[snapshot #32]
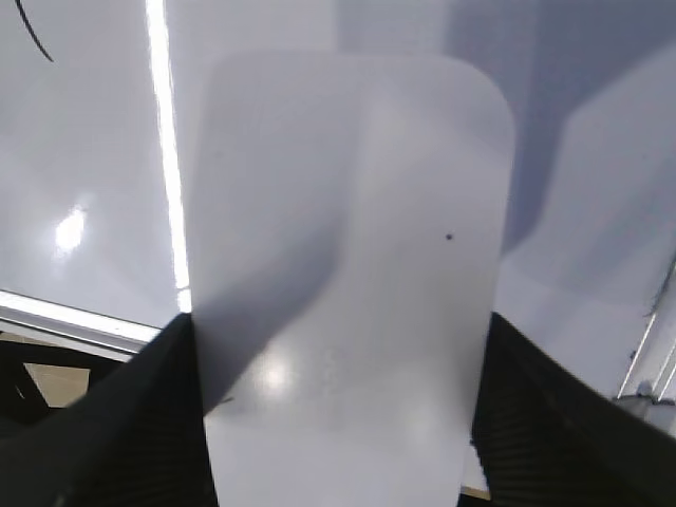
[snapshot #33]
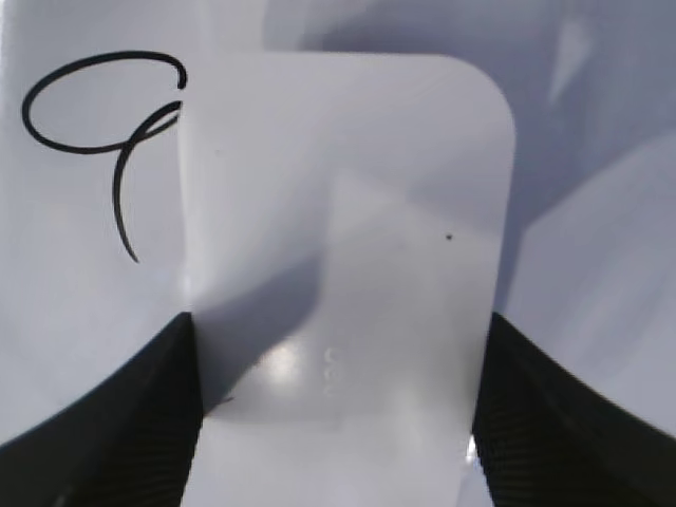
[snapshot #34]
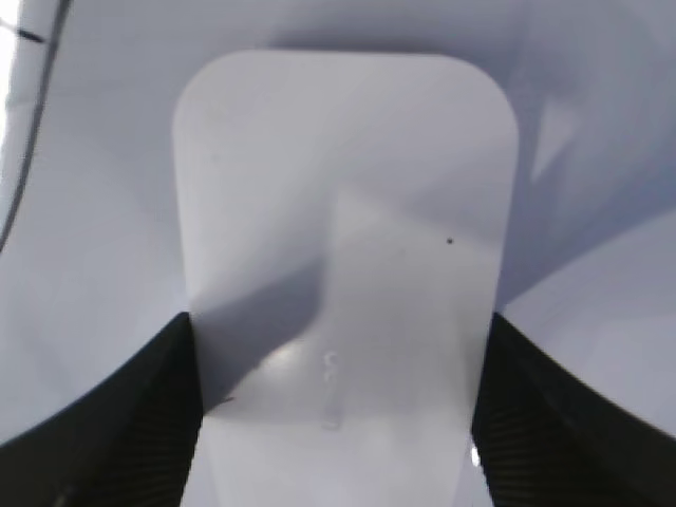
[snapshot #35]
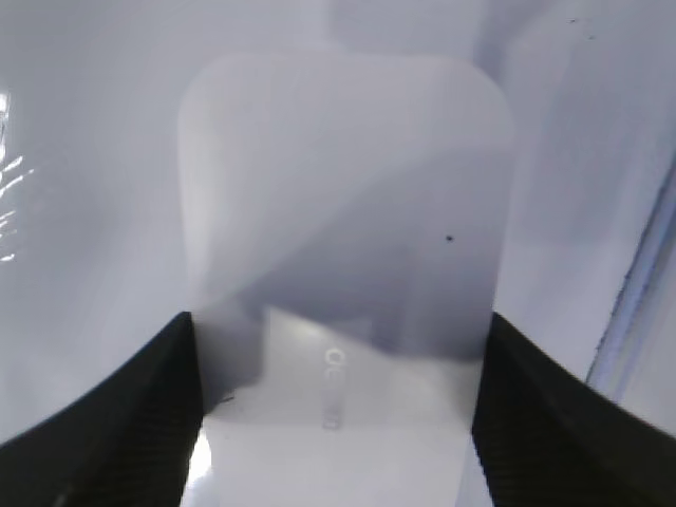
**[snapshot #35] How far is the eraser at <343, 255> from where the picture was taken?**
4.1 in

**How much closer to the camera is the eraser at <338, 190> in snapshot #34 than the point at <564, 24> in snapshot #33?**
1.1 in

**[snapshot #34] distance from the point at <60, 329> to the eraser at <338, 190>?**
4.4 in

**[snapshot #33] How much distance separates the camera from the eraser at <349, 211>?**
4.0 in

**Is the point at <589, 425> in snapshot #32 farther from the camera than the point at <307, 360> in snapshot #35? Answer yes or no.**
No

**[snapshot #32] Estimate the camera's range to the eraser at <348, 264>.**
4.1 in

